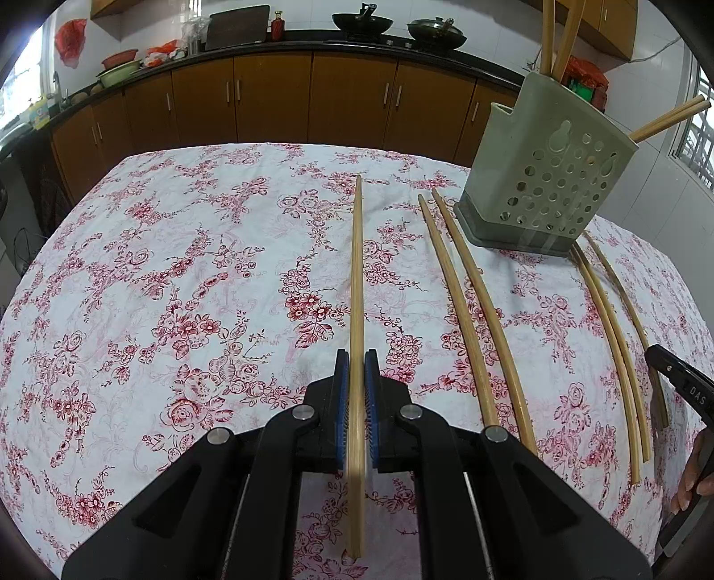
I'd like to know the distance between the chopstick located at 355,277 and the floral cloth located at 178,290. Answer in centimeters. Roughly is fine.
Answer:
Approx. 11 cm.
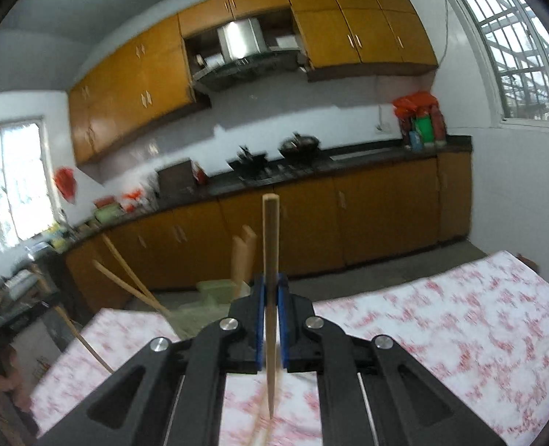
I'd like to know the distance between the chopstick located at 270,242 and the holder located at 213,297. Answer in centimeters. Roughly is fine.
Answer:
Approx. 27 cm.
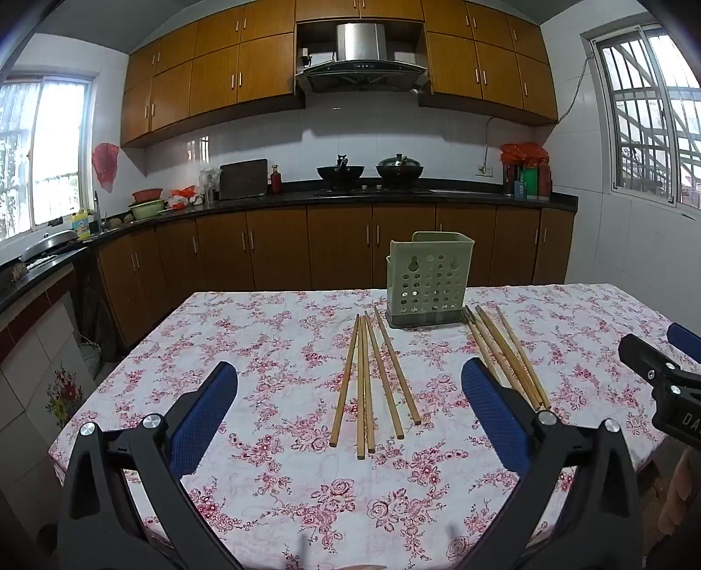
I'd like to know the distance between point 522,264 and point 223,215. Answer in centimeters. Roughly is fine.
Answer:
Approx. 197 cm.
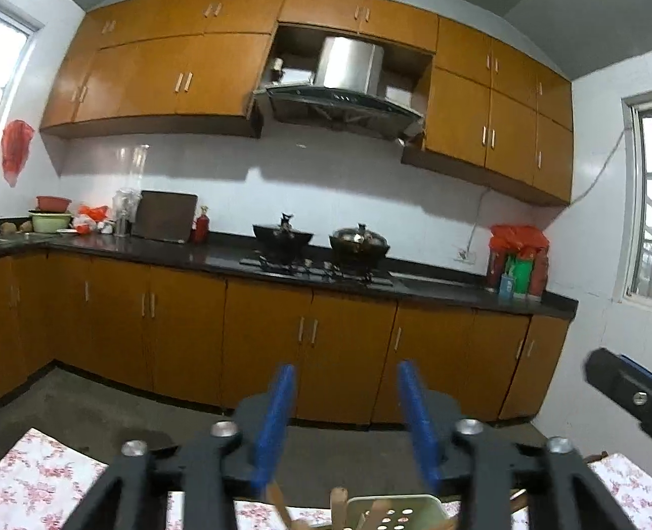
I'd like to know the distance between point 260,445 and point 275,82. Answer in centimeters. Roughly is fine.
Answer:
Approx. 203 cm.
